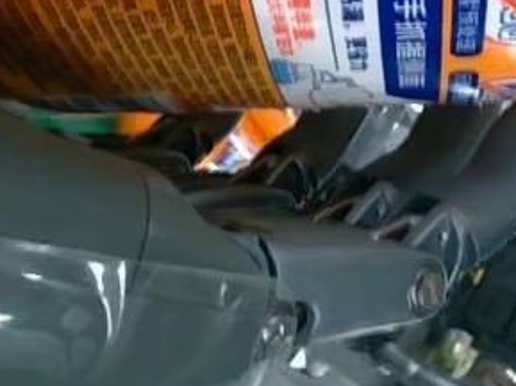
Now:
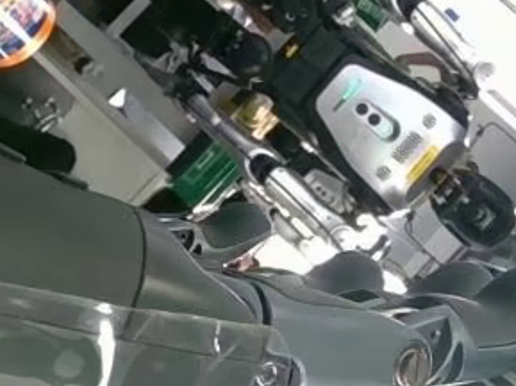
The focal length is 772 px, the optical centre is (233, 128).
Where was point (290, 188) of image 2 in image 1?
out of view
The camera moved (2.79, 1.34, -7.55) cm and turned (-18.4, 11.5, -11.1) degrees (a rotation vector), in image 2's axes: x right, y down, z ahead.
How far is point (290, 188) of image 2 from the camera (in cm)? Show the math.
In image 1: out of view, so can't triangulate
Estimated depth: about 187.9 cm
